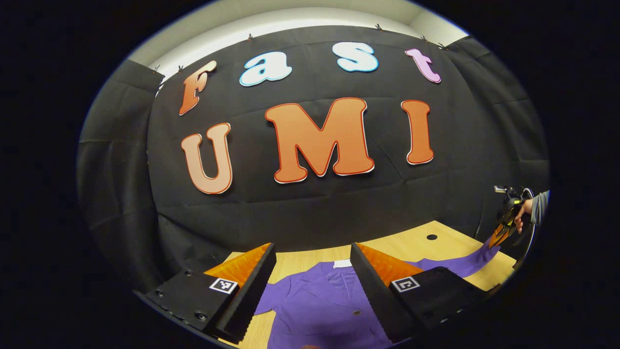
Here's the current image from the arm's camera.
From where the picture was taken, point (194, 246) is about 70.6 centimetres away.
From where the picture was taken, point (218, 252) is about 76.5 centimetres away.
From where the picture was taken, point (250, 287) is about 7.0 centimetres away.
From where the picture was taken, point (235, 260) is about 10.3 centimetres away.
